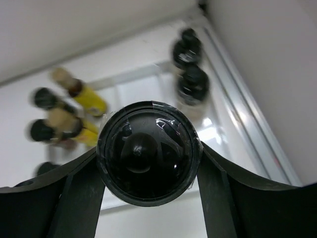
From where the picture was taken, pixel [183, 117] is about 11.6 cm away.
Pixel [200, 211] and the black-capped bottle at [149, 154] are 29.5 cm apart.
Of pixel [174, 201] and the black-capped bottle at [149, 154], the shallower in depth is the black-capped bottle at [149, 154].
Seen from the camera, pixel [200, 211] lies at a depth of 34.8 cm.
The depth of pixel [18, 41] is 43.7 cm.
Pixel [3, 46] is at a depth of 43.3 cm.
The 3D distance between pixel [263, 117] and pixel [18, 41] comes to 56.0 cm.
